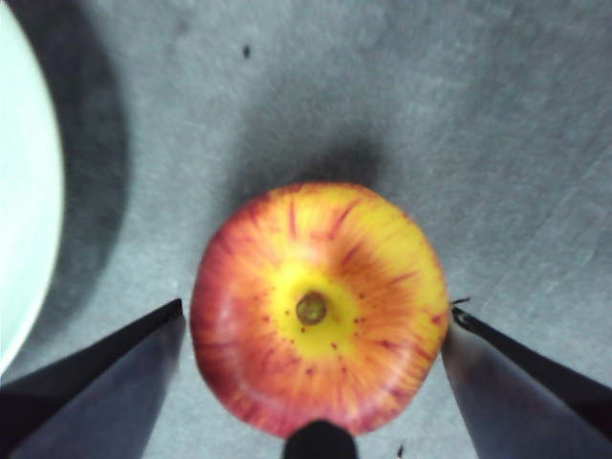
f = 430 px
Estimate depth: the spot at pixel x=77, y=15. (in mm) 157
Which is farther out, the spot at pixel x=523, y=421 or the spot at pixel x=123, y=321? spot at pixel x=123, y=321
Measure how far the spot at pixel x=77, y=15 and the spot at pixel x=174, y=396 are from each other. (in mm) 147
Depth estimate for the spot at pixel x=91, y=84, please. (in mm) 159
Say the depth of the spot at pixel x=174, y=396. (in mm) 170
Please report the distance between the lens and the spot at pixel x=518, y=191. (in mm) 166
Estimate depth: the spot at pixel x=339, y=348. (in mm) 104
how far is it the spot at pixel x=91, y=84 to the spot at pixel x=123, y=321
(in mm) 90
